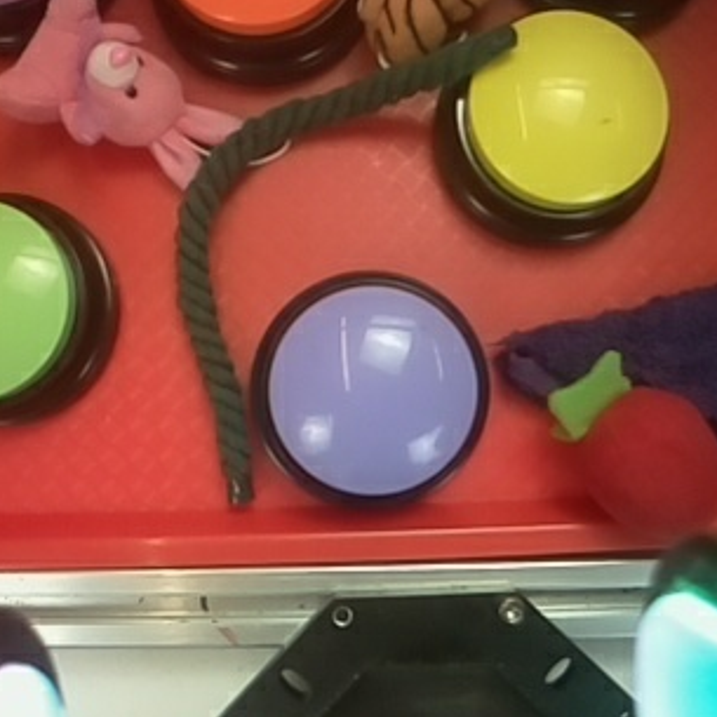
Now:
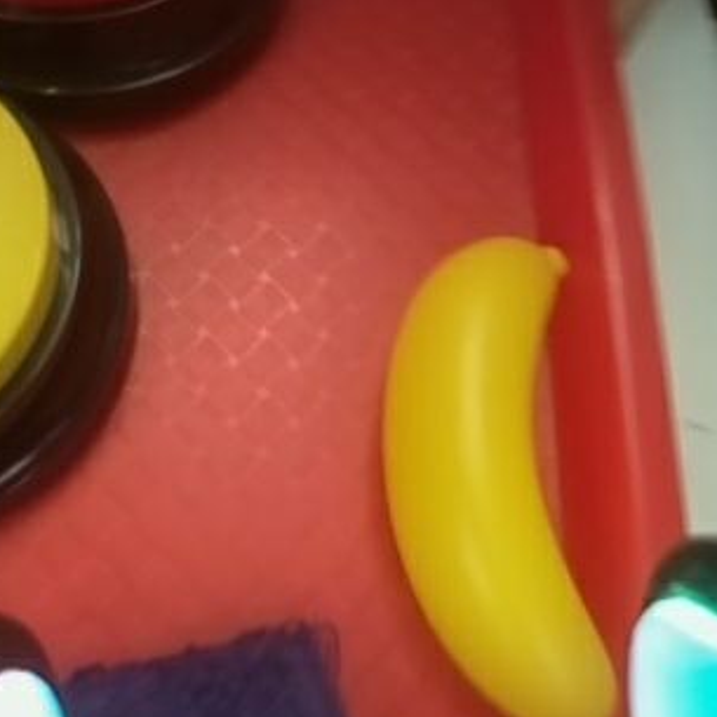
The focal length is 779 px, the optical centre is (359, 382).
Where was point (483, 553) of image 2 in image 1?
out of view
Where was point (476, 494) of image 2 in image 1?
out of view
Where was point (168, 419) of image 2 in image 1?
[678, 184]
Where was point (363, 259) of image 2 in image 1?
out of view
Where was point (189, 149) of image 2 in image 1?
[670, 47]
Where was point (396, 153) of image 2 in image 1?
out of view
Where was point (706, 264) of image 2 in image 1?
out of view
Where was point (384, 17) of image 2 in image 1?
out of view
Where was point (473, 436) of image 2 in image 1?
out of view
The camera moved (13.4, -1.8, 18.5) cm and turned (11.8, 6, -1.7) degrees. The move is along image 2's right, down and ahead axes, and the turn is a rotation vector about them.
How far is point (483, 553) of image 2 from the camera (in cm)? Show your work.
Same point in image 1: out of view, so can't triangulate
Estimated depth ~ 13.3 cm
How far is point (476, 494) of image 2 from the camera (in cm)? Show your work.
Same point in image 1: out of view, so can't triangulate
Estimated depth ~ 13.5 cm
